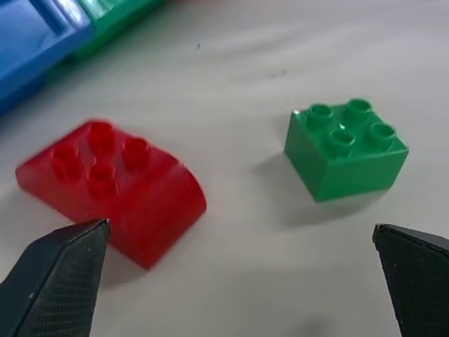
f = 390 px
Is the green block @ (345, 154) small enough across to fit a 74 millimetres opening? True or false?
True.

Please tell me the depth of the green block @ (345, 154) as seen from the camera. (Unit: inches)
It's roughly 5.2 inches from the lens.

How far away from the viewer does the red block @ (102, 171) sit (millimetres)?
That's 120 millimetres.

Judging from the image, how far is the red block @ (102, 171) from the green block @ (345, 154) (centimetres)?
approx 7.9 centimetres

